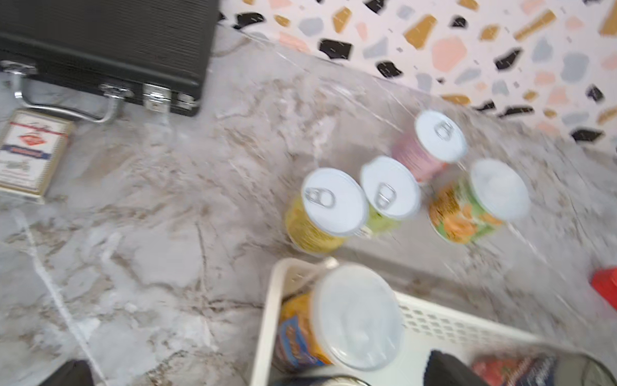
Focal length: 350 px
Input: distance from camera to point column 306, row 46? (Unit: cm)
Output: 57.6 cm
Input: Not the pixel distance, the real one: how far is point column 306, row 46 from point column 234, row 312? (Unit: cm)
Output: 41.7 cm
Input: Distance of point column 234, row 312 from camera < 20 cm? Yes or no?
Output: no
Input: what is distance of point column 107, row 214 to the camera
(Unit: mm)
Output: 336 mm
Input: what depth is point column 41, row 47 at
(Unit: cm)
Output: 32.1 cm
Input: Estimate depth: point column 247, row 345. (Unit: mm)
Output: 341 mm
